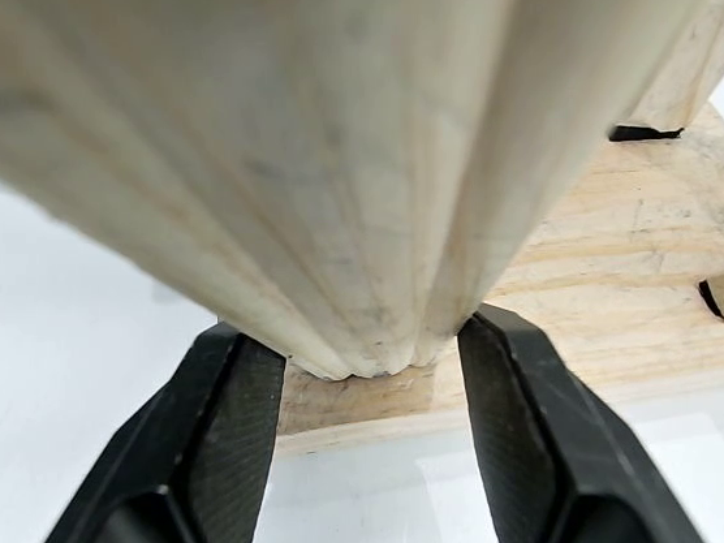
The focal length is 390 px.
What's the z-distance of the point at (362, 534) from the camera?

4.2 inches from the camera.

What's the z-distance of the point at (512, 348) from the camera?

2.6 inches from the camera.

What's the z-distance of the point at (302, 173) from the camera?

1.7 inches from the camera.

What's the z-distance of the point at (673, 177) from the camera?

6.1 inches from the camera.

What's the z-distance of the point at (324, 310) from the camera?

2.5 inches from the camera.

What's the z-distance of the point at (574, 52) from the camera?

1.4 inches from the camera.

